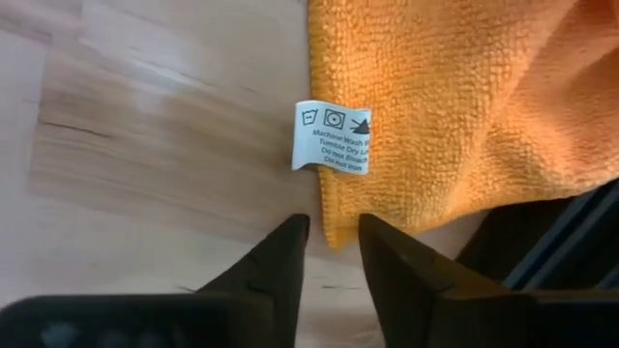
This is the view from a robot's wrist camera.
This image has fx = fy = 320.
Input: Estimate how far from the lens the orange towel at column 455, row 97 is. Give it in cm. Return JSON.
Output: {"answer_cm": 8.0}
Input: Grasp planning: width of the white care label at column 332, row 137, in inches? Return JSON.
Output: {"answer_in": 0.7}
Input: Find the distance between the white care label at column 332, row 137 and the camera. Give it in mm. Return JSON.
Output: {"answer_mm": 78}
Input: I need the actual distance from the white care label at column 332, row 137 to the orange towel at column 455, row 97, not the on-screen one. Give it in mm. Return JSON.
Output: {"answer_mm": 34}
